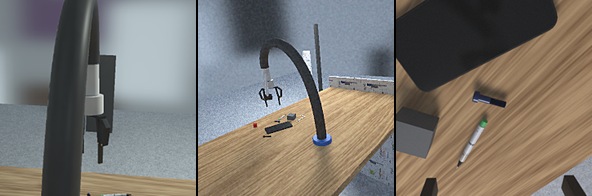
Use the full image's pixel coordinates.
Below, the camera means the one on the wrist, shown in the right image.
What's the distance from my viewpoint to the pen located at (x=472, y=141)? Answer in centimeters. 22.4
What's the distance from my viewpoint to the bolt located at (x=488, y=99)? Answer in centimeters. 19.8
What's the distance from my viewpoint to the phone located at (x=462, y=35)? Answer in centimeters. 16.9
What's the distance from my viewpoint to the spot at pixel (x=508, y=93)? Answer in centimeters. 20.5
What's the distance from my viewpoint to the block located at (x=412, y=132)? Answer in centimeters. 19.2
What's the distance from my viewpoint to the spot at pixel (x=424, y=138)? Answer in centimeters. 19.6
